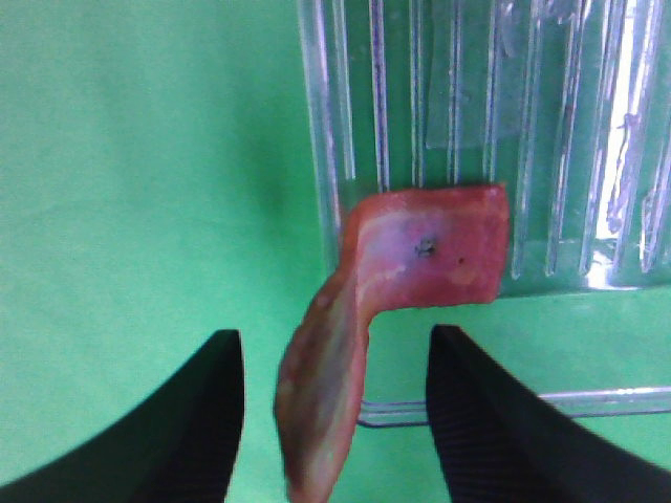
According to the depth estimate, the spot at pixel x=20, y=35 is 5.8 in from the camera.
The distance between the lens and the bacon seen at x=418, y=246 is 6.7 in.
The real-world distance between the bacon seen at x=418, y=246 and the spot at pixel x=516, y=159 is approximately 1.6 in.
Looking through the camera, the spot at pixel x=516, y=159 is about 6.3 in away.
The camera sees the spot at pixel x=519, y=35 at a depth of 5.8 in.
